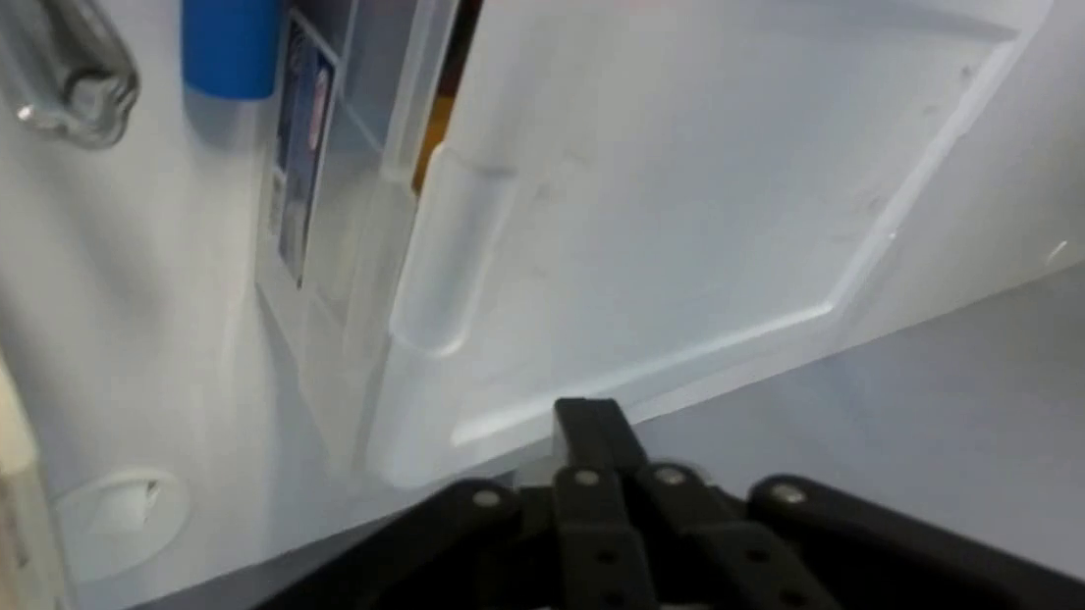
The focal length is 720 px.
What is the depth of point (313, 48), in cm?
22.0
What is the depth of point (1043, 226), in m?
1.309
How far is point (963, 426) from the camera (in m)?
1.027
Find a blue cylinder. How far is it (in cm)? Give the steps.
Position in the image: (236, 62)
Opposite edges: (182, 50), (276, 50)
Apparent size = 276 - 182 = 94 px
Physical size ≈ 2.9 cm
Distance from the camera = focal length · physical size / apparent size = 720 · 2.9 / 94 = 22.2 cm
